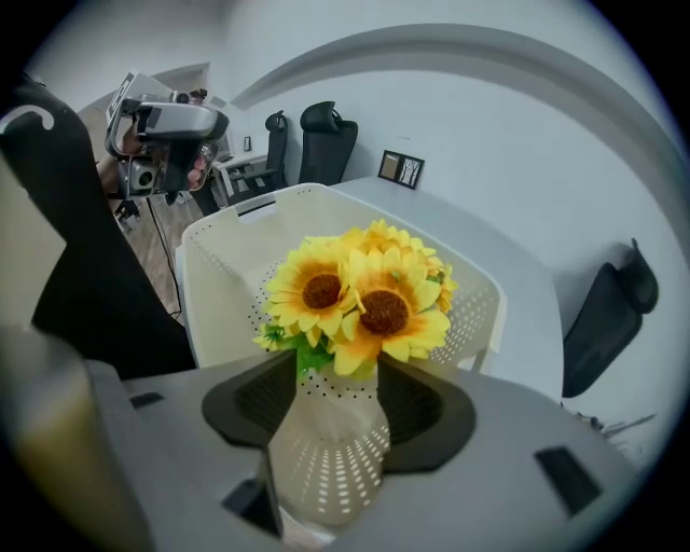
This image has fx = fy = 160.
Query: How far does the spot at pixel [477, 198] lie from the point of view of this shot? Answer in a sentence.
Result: From the viewpoint of this photo, the spot at pixel [477, 198] is 52.8 centimetres away.
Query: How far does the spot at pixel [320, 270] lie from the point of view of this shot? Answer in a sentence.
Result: The range from the camera to the spot at pixel [320, 270] is 11.7 centimetres.
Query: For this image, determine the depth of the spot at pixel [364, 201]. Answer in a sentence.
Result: In this image, the depth of the spot at pixel [364, 201] is roughly 56.5 centimetres.
